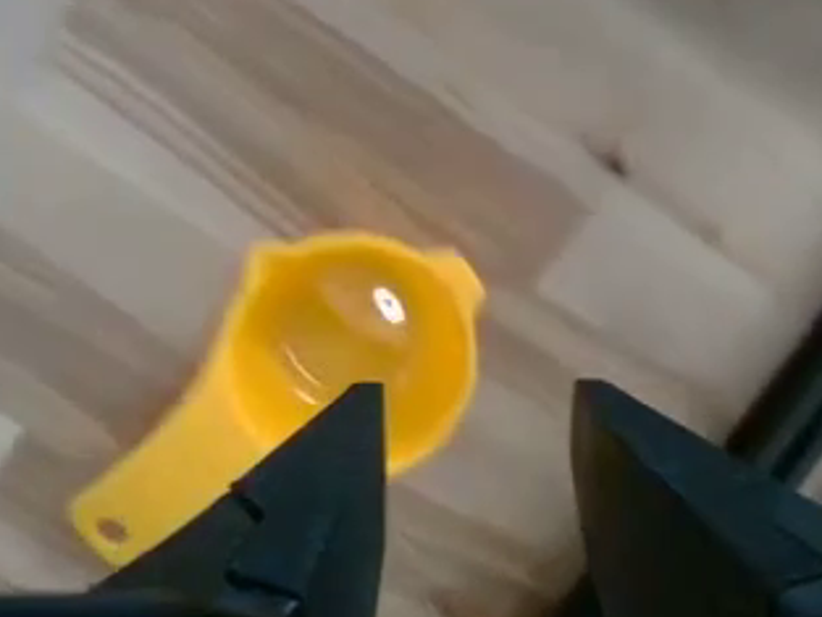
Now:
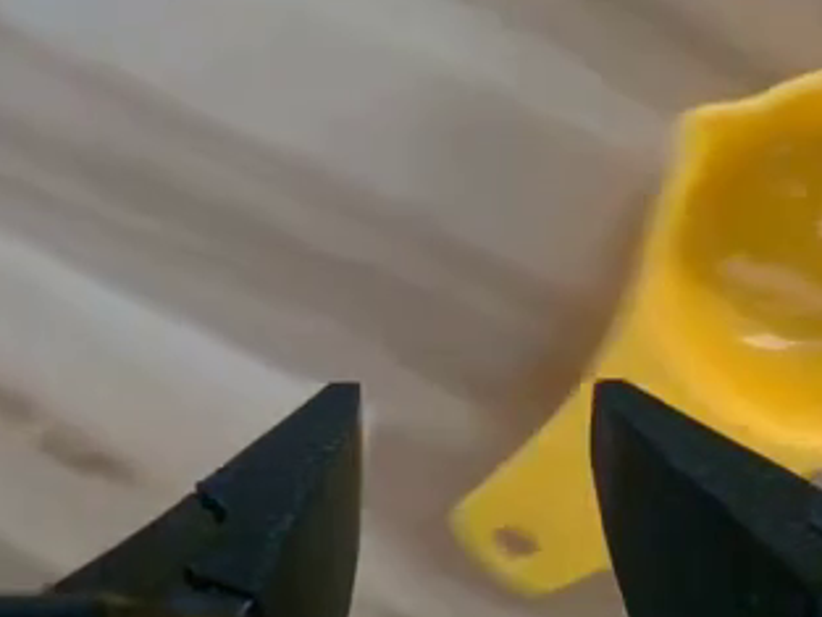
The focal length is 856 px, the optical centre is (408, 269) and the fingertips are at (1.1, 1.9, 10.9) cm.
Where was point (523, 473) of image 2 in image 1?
[119, 477]
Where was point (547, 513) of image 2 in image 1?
[134, 508]
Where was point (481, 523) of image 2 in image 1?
[89, 514]
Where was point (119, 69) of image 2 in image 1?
out of view
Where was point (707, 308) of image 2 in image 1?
[261, 373]
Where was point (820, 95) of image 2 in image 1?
[341, 249]
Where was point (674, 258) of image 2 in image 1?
[239, 338]
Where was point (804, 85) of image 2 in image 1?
[332, 240]
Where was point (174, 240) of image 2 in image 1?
out of view
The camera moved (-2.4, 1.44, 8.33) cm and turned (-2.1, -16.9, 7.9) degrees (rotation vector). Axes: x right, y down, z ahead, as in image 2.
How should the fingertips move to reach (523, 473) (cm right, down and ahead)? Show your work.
In image 1: (119, 477)
Lens distortion: small
Corrected for the turn = (119, 477) rotated by (2.1, 16.9, -7.9) degrees = (409, 454)
Disparity in x = 409 - 523 = -114 px
Pixels from centre = 409 - 408 = 1 px
Depth = (focal length * move right - pixels from centre * move ahead) / disparity = (856 * (-2.4) - 1 * 8.33) / (-114) = (-2054.4 - 8.33) / (-114) = -2062.73 / (-114) = 18.1 cm
Right of the camera = (x - centre x) * depth / focal length = (523 - 408) * 18.1 / 856 = 2.4 cm
Down from the camera = (y - centre y) * depth / focal length = (473 - 269) * 18.1 / 856 = 4.3 cm
From the fingertips = (right, down, depth) - fingertips = (2.4, 4.3, 18.1) - (1.1, 1.9, 10.9) = (1.3, 2.4, 7.2) cm
Would the fingertips close on that exact spot? no
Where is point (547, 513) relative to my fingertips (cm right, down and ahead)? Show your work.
In image 1: (134, 508)
Lens distortion: small
Corrected for the turn = (134, 508) rotated by (2.1, 16.9, -7.9) degrees = (427, 482)
Disparity in x = 427 - 547 = -120 px
Pixels from centre = 427 - 408 = 19 px
Depth = (focal length * move right - pixels from centre * move ahead) / disparity = (856 * (-2.4) - 19 * 8.33) / (-120) = (-2054.4 - 158.27) / (-120) = -2212.67 / (-120) = 18.4 cm
Right of the camera = (x - centre x) * depth / focal length = (547 - 408) * 18.4 / 856 = 3.0 cm
Down from the camera = (y - centre y) * depth / focal length = (513 - 269) * 18.4 / 856 = 5.2 cm
From the fingertips = (right, down, depth) - fingertips = (3.0, 5.2, 18.4) - (1.1, 1.9, 10.9) = (1.9, 3.3, 7.5) cm
Would the fingertips close on that exact spot? no
